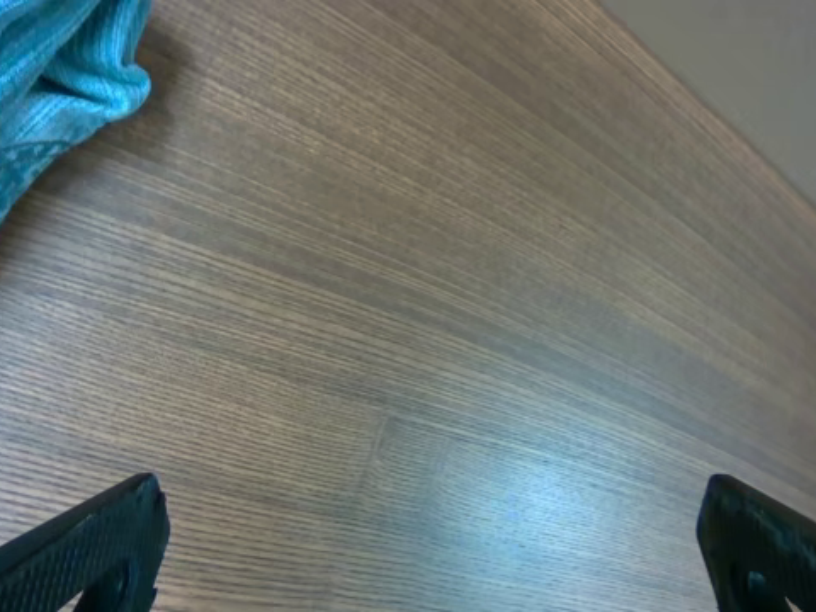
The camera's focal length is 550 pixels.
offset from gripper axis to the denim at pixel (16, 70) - left by 11.9 cm, up by 6.4 cm
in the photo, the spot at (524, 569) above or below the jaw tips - below
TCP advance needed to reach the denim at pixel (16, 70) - 9.7 cm
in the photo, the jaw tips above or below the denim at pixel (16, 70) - below
